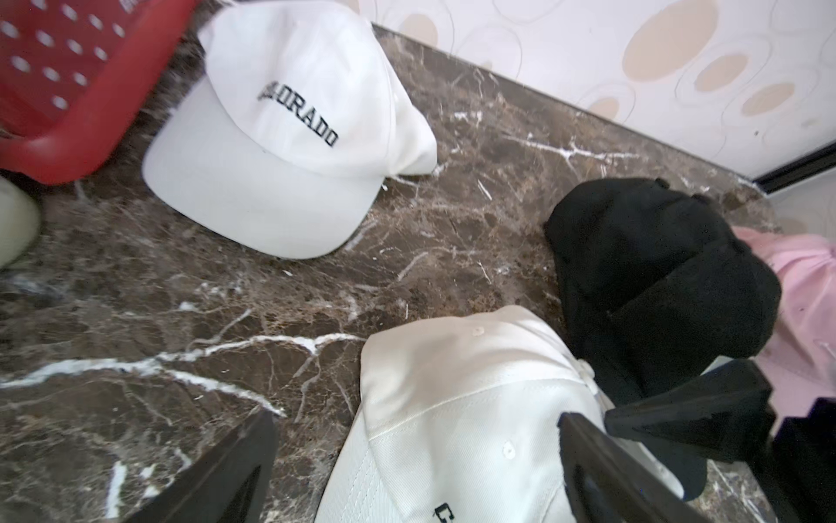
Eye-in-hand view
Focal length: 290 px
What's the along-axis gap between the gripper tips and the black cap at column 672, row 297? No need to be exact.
130 mm
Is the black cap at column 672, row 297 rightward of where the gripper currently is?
Yes
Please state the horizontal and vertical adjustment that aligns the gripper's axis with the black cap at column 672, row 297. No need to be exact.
Right 202 mm; down 39 mm
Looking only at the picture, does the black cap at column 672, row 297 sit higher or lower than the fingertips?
Higher
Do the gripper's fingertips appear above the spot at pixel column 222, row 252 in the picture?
No
